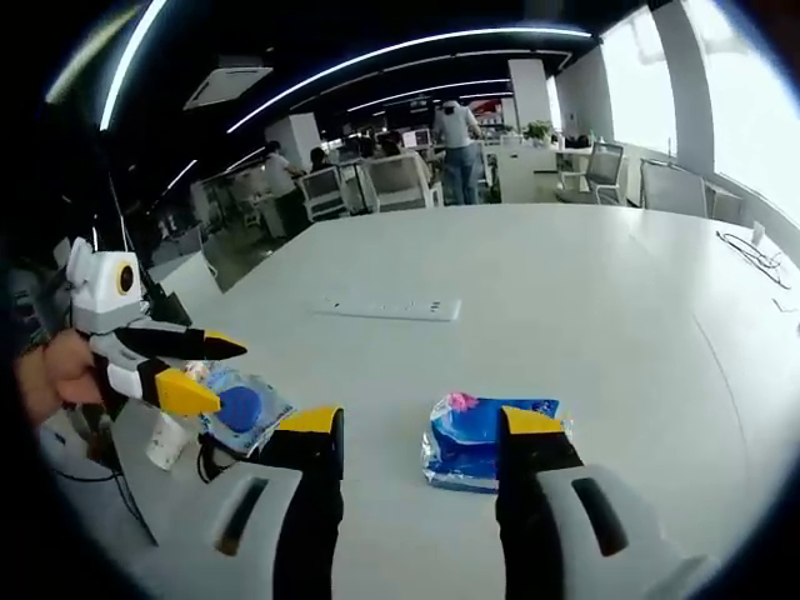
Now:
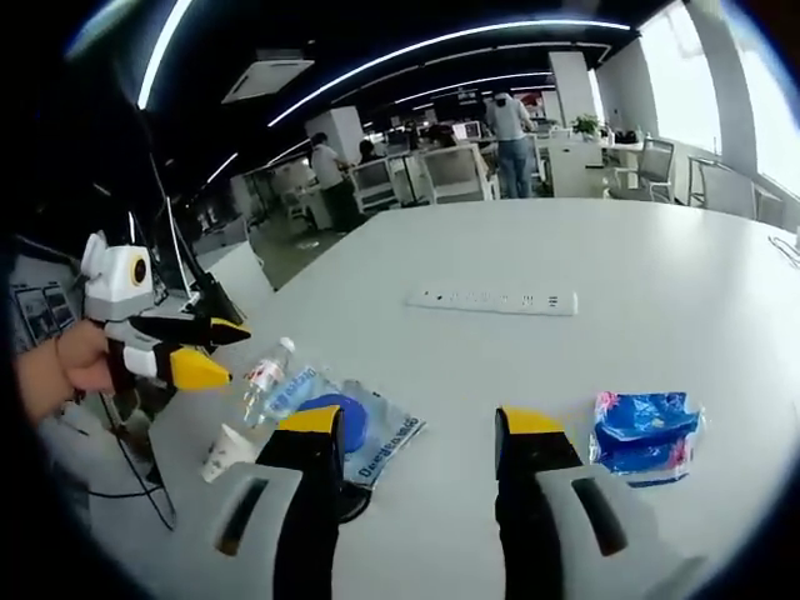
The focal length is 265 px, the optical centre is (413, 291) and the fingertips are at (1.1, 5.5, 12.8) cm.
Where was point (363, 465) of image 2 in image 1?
[248, 441]
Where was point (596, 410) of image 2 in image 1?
[435, 412]
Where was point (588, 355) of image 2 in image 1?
[455, 359]
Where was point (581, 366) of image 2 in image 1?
[446, 369]
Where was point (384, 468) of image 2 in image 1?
[259, 443]
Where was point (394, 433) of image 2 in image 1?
[275, 417]
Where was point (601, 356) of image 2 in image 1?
[470, 360]
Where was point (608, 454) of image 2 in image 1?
[452, 456]
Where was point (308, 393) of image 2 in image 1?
[222, 385]
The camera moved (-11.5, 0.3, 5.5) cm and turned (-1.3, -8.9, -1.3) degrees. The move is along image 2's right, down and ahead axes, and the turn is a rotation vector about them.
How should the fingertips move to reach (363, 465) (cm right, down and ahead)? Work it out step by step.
Same point in image 1: (248, 441)
Lens distortion: too large to triangulate
Estimated depth ≈ 21.2 cm
Right of the camera ≈ -4.9 cm
Down from the camera ≈ 16.9 cm
Offset = (right, down, depth) - fingertips = (-4.9, 16.9, 21.2) - (1.1, 5.5, 12.8) = (-6.0, 11.4, 8.4) cm
Would the fingertips close on that exact spot? no
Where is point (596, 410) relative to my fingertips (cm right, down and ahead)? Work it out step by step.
Same point in image 1: (435, 412)
Lens distortion: too large to triangulate
Estimated depth ≈ 19.2 cm
Right of the camera ≈ 17.9 cm
Down from the camera ≈ 11.7 cm
Offset = (right, down, depth) - fingertips = (17.9, 11.7, 19.2) - (1.1, 5.5, 12.8) = (16.8, 6.2, 6.4) cm
Would the fingertips close on that exact spot? no
